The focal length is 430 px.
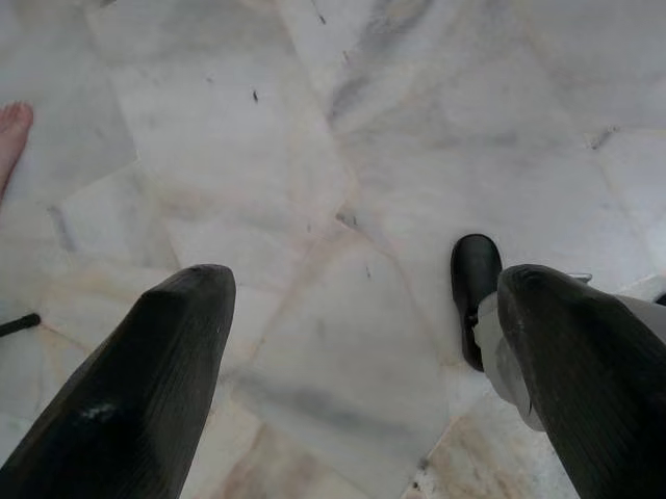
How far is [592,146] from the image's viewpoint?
1.955 feet

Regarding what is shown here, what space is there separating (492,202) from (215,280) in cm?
59.7

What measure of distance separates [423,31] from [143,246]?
608 millimetres

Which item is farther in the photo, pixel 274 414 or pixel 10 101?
pixel 10 101

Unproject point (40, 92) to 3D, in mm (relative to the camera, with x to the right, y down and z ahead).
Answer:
(-609, -327, 859)

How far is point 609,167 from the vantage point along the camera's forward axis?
591 mm

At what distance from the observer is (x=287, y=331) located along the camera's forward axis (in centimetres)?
68.7

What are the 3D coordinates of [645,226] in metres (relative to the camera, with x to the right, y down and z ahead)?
(0.433, -0.034, 0.582)

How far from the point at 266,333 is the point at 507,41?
587 mm

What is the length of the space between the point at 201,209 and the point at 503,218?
0.497 m

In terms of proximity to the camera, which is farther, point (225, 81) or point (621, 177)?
point (225, 81)

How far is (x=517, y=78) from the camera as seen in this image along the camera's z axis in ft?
2.028

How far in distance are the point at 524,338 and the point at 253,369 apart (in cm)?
65.9

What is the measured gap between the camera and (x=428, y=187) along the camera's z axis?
25.29 inches

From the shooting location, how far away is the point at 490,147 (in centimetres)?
62.4

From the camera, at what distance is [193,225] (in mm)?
740

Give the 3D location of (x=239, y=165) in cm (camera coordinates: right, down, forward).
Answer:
(-16.4, -14.4, 71.8)

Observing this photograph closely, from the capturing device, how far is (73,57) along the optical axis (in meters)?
0.845

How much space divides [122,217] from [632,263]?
2.791ft

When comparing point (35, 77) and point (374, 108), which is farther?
point (35, 77)

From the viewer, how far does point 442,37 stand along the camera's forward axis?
0.643m
